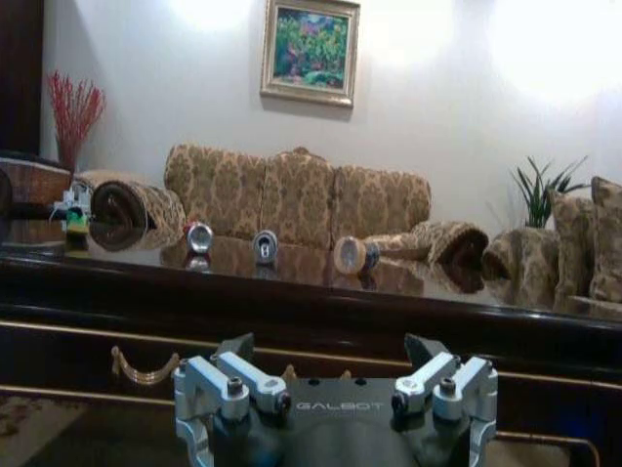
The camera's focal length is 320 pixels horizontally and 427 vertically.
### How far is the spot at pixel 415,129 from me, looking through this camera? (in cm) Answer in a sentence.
The distance from the camera to the spot at pixel 415,129 is 278 cm.

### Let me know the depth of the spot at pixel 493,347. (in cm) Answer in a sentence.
Relative to the camera, the spot at pixel 493,347 sits at a depth of 63 cm.

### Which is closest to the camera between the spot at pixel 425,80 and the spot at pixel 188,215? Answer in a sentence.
Between the spot at pixel 425,80 and the spot at pixel 188,215, the one closer to the camera is the spot at pixel 188,215.

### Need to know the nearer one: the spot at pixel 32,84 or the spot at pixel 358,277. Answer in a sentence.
Between the spot at pixel 32,84 and the spot at pixel 358,277, the one closer to the camera is the spot at pixel 358,277.

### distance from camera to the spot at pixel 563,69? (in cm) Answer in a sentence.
The depth at the spot at pixel 563,69 is 281 cm.

